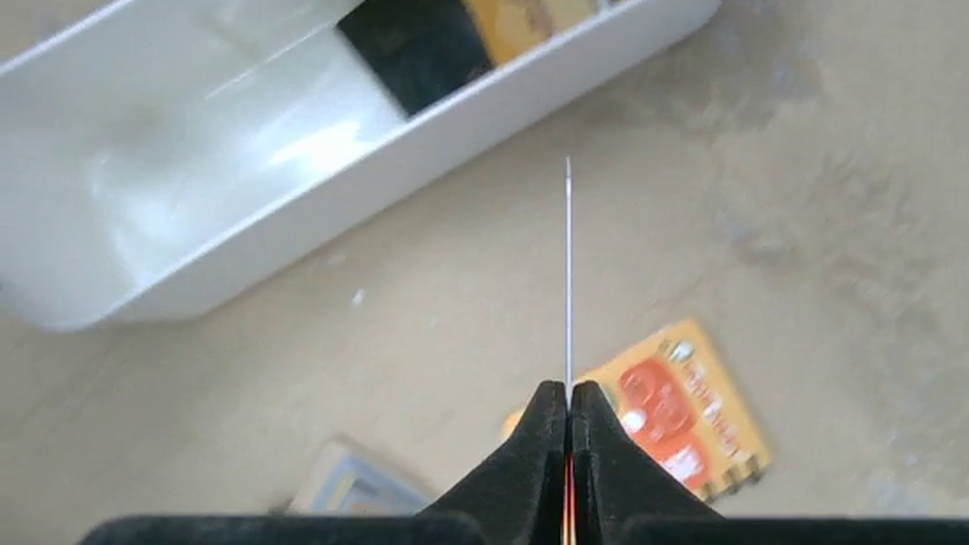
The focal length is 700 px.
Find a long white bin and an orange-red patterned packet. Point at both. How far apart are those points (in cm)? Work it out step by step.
Long white bin: pixel (189, 131), depth ≈ 33.8 cm
Orange-red patterned packet: pixel (672, 392), depth ≈ 32.6 cm
Offset in the image plane ≈ 26.8 cm
Depth offset = 33.8 - 32.6 = 1.2 cm
Total distance = √(offset in the image plane² + depth offset²) = √(26.8² + 1.2²) = 26.8 cm
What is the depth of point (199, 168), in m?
0.338
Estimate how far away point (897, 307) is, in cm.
33.4
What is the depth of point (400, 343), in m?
0.338
